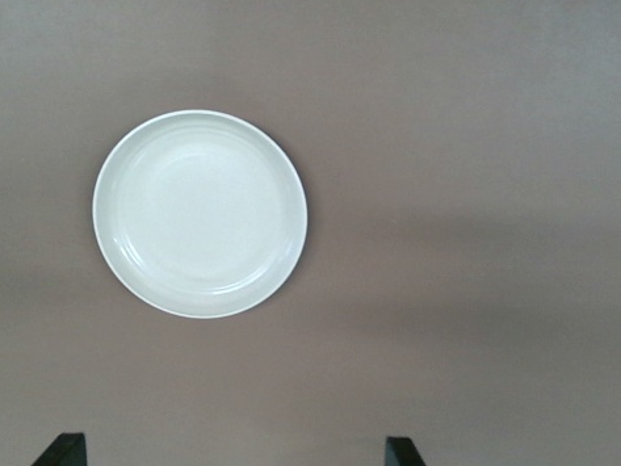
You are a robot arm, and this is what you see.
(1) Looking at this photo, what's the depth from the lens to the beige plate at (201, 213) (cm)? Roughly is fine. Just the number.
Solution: 49
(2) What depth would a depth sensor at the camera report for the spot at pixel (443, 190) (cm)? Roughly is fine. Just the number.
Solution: 50
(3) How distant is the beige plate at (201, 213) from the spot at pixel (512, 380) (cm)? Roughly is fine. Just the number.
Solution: 38
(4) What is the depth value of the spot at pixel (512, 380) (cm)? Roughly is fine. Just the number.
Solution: 56
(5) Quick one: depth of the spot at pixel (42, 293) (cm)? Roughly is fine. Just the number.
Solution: 50
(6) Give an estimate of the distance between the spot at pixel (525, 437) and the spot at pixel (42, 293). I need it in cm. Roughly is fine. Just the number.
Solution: 55
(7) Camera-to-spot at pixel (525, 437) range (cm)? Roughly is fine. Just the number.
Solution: 57
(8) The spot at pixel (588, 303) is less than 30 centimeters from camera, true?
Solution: Nope
